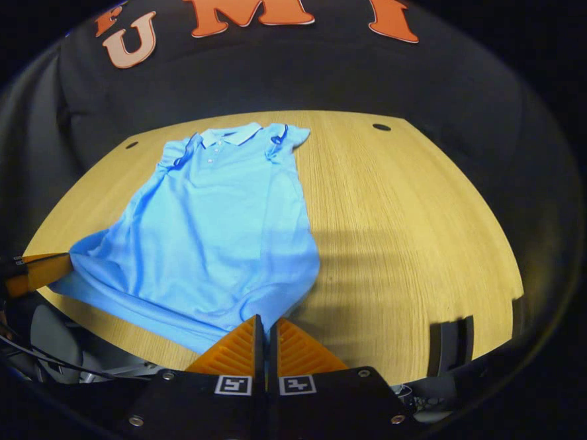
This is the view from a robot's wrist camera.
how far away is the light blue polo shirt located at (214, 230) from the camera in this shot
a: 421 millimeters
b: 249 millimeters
b
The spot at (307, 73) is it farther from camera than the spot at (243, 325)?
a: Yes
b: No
a
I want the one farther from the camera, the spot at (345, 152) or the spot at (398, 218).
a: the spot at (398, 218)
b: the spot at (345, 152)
b
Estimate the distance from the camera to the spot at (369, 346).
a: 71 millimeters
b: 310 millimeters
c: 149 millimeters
c
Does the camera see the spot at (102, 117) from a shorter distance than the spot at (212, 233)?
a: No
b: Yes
a
